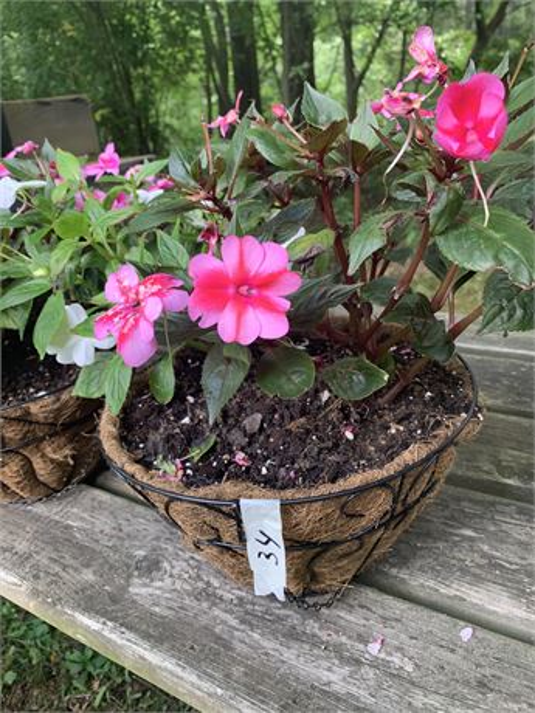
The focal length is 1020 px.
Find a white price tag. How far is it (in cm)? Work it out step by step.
Location: (265, 546)
Edges: (258, 501), (279, 600)
Apparent span = √((279 − 258)² + (600 − 501)²) = 101 px
Physical span ≈ 7.1 cm
Distance from the camera = focal length × physical span ÷ apparent span = 1020 × 7.1 ÷ 101 = 71.7 cm
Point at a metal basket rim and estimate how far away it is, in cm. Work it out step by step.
Location: (314, 498)
Edges: (131, 485), (472, 417)
Apparent span = √((472 − 131)² + (485 − 417)²) = 348 px
Physical span ≈ 24.8 cm
Distance from the camera = focal length × physical span ÷ apparent span = 1020 × 24.8 ÷ 348 = 72.7 cm
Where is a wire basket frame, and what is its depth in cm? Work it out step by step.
Location: (362, 533)
Edges: (172, 524), (439, 484)
Apparent span = √((439 − 172)² + (524 − 484)²) = 270 px
Physical span ≈ 19.3 cm
Distance from the camera = focal length × physical span ÷ apparent span = 1020 × 19.3 ÷ 270 = 72.9 cm
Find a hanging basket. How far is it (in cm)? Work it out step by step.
Location: (310, 510)
Edges: (165, 516), (438, 492)
Apparent span = √((438 − 165)² + (516 − 492)²) = 274 px
Physical span ≈ 19.5 cm
Distance from the camera = focal length × physical span ÷ apparent span = 1020 × 19.5 ÷ 274 = 72.6 cm
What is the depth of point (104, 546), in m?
0.860
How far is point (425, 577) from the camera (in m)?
0.789
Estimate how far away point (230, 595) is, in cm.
79.4
